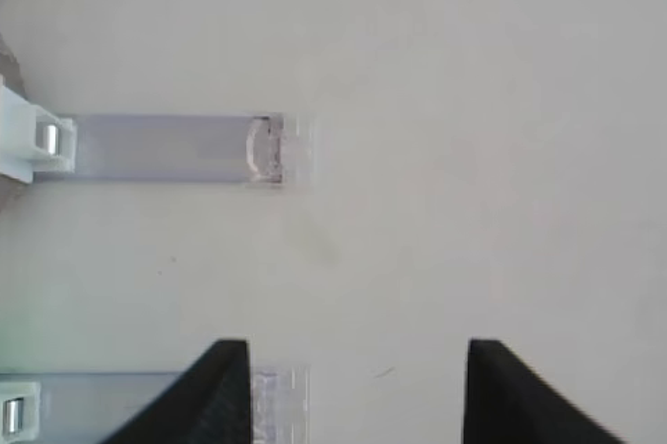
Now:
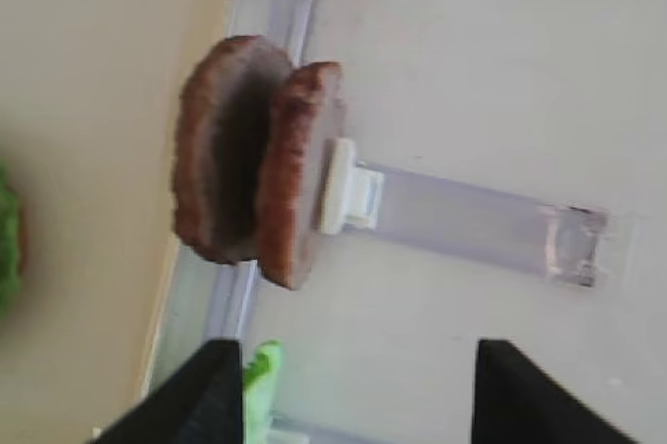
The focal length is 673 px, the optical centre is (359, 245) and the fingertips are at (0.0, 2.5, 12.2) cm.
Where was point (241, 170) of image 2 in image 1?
out of view
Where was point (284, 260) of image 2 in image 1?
out of view
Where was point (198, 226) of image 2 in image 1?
out of view
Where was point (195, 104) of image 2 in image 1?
out of view
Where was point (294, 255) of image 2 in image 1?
out of view
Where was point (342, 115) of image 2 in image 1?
[13, 67]
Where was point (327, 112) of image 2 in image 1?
out of view
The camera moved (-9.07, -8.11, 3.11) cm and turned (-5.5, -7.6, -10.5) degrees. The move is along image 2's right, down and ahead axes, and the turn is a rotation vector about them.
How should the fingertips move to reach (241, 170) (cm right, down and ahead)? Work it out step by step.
Match in image 1: out of view, so can't triangulate
Depth by eye ≈ 26.0 cm
Right of the camera = (x − centre x) × depth / focal length = (241 − 359) × 26.0 / 673 = -4.6 cm
Down from the camera = (y − centre y) × depth / focal length = (170 − 245) × 26.0 / 673 = -2.9 cm
From the fingertips = (right, down, depth) − fingertips = (-4.6, -2.9, 26.0) − (0.0, 2.5, 12.2) = (-4.6, -5.4, 13.8) cm
Between the fingers? no
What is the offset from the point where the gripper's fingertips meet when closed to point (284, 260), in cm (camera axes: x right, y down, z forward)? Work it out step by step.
Match in image 1: out of view, so can't triangulate
Depth by eye ≈ 23.5 cm
Right of the camera = (x − centre x) × depth / focal length = (284 − 359) × 23.5 / 673 = -2.6 cm
Down from the camera = (y − centre y) × depth / focal length = (260 − 245) × 23.5 / 673 = 0.5 cm
From the fingertips = (right, down, depth) − fingertips = (-2.6, 0.5, 23.5) − (0.0, 2.5, 12.2) = (-2.6, -2.0, 11.3) cm
Between the fingers? no
